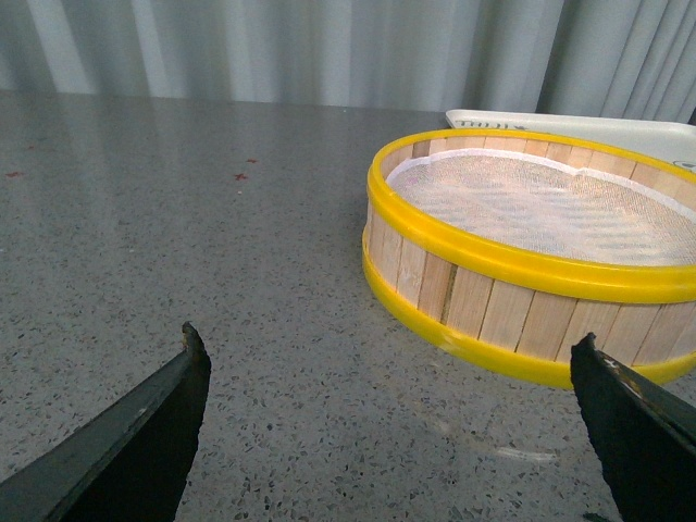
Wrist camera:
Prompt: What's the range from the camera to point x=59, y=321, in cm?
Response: 23.0

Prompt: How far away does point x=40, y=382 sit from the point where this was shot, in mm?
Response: 194

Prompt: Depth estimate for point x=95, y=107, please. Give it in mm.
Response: 640

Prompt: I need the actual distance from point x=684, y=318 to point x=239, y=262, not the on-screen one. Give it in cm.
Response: 24.3

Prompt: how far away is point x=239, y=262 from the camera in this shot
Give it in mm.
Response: 289

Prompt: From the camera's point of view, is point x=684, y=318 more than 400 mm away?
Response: no

